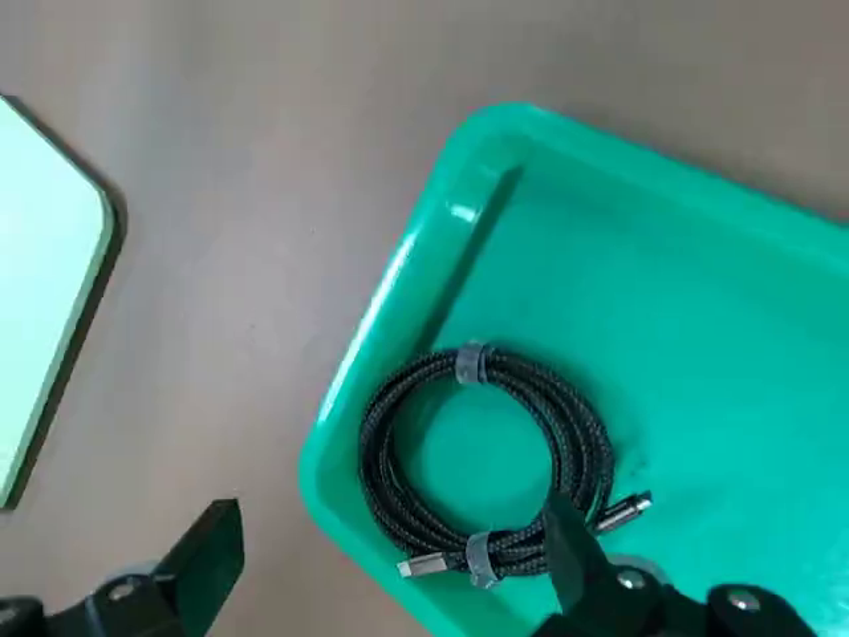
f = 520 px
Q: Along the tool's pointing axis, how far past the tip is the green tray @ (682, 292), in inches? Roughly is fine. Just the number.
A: 4
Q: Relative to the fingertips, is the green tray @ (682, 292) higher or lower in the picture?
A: Higher.
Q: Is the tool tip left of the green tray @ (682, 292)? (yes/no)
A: Yes.
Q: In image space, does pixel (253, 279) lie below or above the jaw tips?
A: Above.
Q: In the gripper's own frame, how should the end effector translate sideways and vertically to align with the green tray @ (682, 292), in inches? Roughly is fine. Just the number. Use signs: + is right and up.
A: [5, 2]
